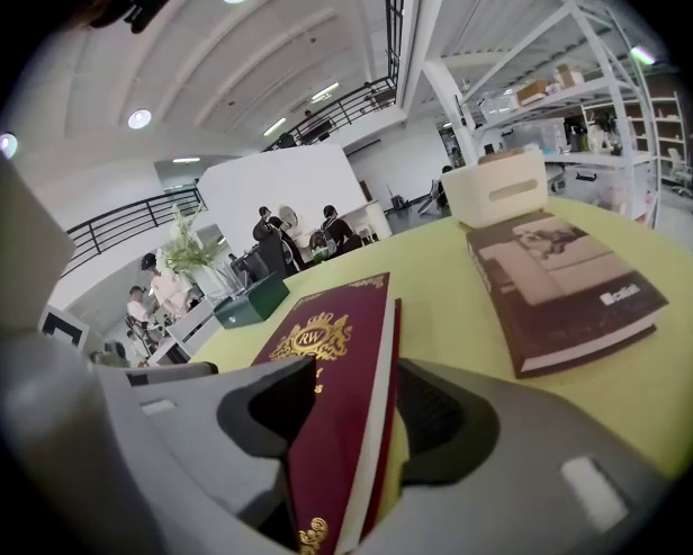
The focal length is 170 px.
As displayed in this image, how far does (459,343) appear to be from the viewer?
0.140 metres

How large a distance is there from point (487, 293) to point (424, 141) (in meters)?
6.229

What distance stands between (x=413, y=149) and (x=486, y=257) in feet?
19.850

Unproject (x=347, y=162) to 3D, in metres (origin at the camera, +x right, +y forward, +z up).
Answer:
(-0.006, 2.865, 2.171)

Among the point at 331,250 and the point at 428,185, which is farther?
the point at 428,185

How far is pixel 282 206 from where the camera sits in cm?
346.9

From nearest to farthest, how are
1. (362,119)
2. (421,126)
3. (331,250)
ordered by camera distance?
1. (331,250)
2. (362,119)
3. (421,126)

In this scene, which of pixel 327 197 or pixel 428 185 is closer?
pixel 327 197

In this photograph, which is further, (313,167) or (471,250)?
(313,167)

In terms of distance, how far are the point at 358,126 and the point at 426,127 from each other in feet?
7.749

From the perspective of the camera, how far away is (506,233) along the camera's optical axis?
190 millimetres

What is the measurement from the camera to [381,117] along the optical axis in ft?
10.690

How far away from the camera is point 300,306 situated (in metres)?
0.269

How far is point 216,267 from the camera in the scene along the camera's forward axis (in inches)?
18.67

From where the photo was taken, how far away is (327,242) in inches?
84.35

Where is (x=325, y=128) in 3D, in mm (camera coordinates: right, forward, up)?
(-643, 3978, 4277)

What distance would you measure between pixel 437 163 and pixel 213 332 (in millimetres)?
6483

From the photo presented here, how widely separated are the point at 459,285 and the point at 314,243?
6.910ft

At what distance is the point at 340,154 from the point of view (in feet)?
9.194

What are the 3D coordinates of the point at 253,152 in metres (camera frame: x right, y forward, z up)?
(-3.919, 5.694, 5.176)

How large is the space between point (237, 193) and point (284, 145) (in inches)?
89.12

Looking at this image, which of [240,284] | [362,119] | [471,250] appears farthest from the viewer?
[362,119]

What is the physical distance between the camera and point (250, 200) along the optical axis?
3.497 meters
